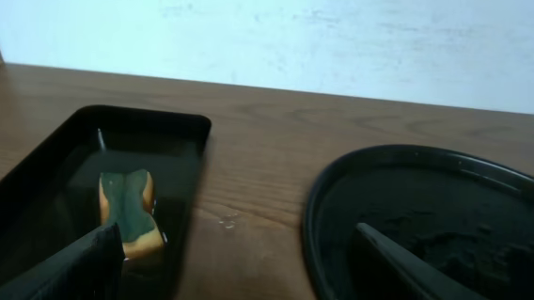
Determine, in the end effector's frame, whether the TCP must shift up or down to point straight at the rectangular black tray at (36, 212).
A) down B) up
A
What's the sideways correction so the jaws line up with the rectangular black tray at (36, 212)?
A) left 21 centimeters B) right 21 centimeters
A
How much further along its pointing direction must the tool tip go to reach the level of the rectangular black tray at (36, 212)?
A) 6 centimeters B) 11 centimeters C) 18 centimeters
C
